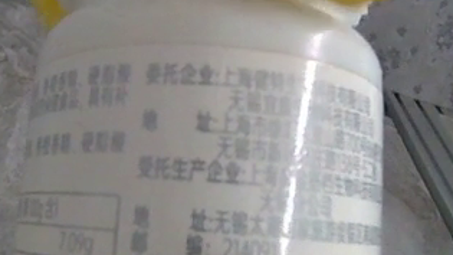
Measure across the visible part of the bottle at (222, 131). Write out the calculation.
True span ~ 4.0 cm
Edges: (29, 130), (382, 133)
Span in pixels = sqrt((382 - 29)**2 + (133 - 130)**2) = 353 px
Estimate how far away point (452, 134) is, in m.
0.67
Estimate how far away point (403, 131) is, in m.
0.64
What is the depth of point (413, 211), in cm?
50.9
